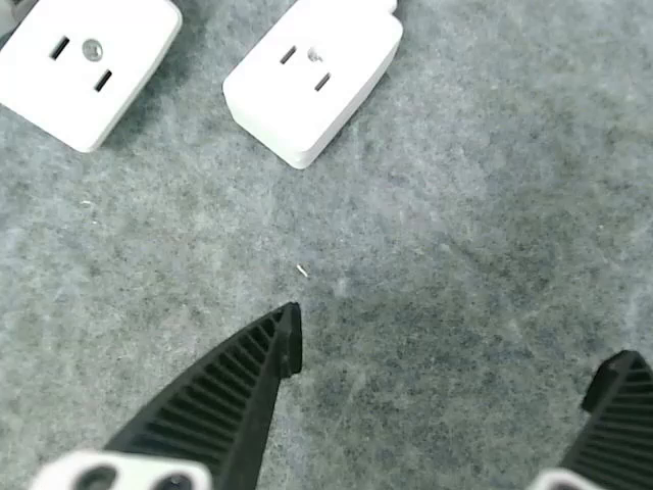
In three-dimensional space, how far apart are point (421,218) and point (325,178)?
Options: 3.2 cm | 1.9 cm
3.2 cm
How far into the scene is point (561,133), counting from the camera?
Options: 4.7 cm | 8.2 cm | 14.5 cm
14.5 cm
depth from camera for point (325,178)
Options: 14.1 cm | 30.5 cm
14.1 cm
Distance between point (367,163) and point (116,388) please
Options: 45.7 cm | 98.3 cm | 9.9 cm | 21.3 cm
9.9 cm
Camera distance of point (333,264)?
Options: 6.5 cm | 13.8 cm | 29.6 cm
13.8 cm
